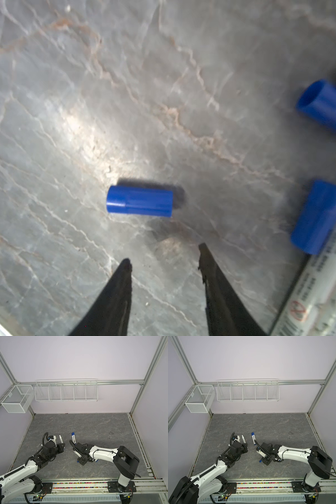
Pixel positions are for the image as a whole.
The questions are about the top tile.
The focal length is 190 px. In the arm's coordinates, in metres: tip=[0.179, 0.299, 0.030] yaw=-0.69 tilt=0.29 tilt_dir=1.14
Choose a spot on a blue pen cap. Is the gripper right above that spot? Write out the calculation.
Blue pen cap: at (139, 200)
Where the gripper would land: (168, 245)
Offset right in the picture ~ -0.013 m
Offset up in the picture ~ 0.030 m
Picture right, in the arm's axes = (cos(yaw), sin(yaw)) = (cos(-0.69), sin(-0.69)) = (0.771, -0.637)
Picture up, in the arm's axes = (-sin(yaw), cos(yaw)) = (0.637, 0.771)
Move = offset right * picture right + offset up * picture up = -0.013 * (0.771, -0.637) + 0.030 * (0.637, 0.771) = (0.009, 0.031) m
Goal = tip + move = (0.179, 0.299) + (0.009, 0.031) = (0.188, 0.330) m
Length of the move = sqrt(0.009**2 + 0.031**2) = 0.032 m
Lined up (within 0.02 m)? 0.032 >= 0.02, so no
